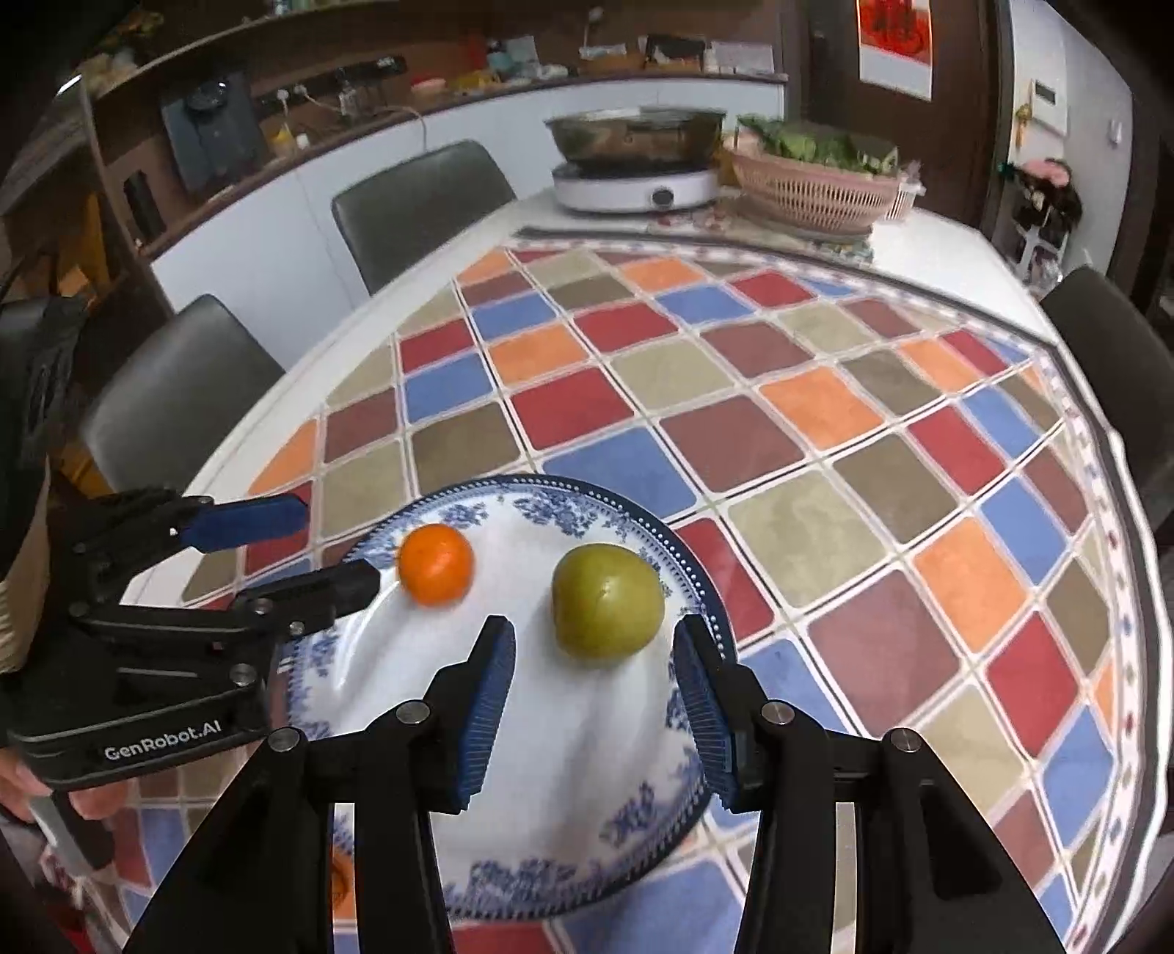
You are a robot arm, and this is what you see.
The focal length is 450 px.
> Hey, which is nearer the camera, the plate at [593, 789] or the orange at [434, 561]?
Options: the plate | the orange
the plate
> Please determine how far apart the green fruit at [605, 594] and the orange at [434, 561] are.
Options: 3.3 inches | 10.2 inches | 5.8 inches
3.3 inches
> how wide is the green fruit, more than 0.93 inches?
Options: No | Yes
Yes
> The green fruit is how far from the camera?
Options: 11.2 inches | 6.4 inches
6.4 inches
